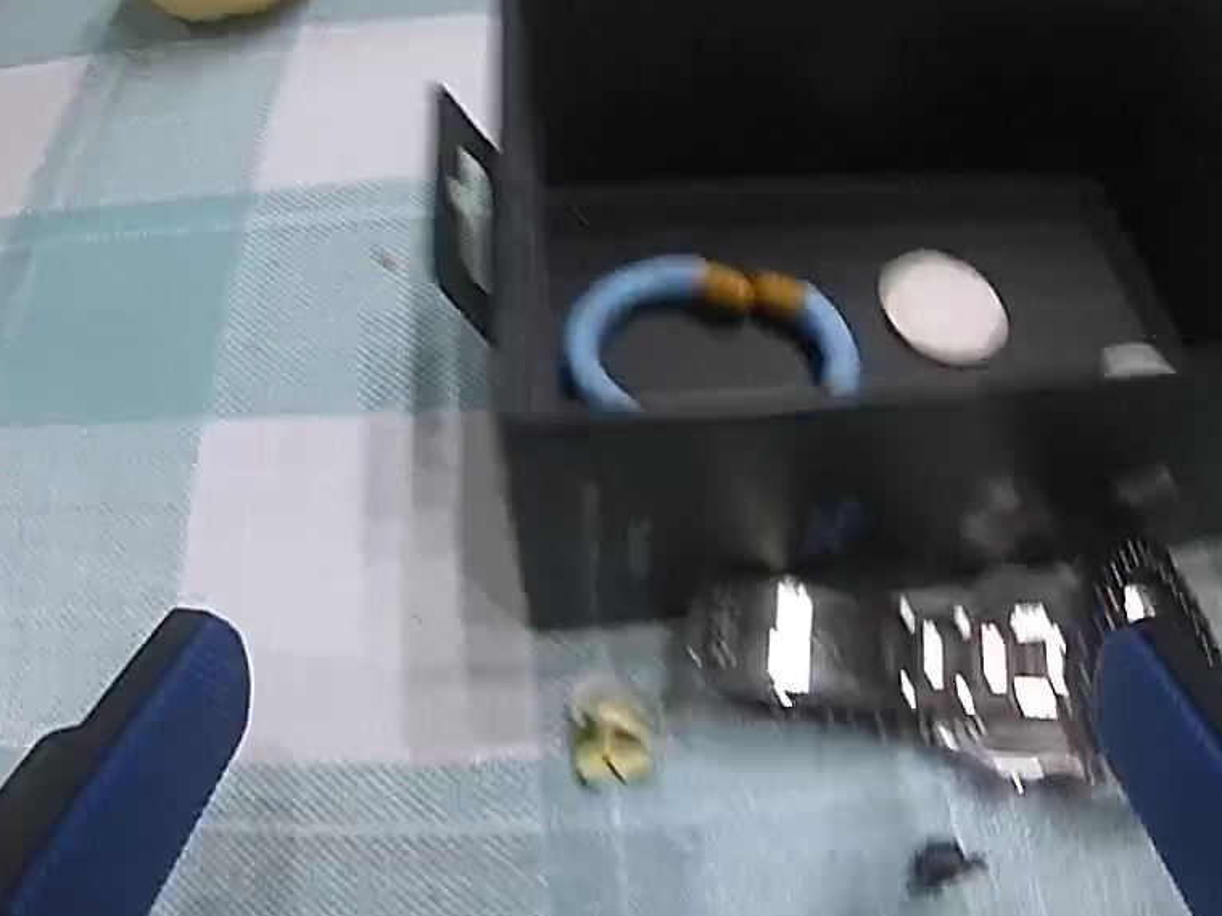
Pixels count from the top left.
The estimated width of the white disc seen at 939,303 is 3.3 centimeters.
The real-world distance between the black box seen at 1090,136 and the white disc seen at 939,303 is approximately 7.3 centimeters.
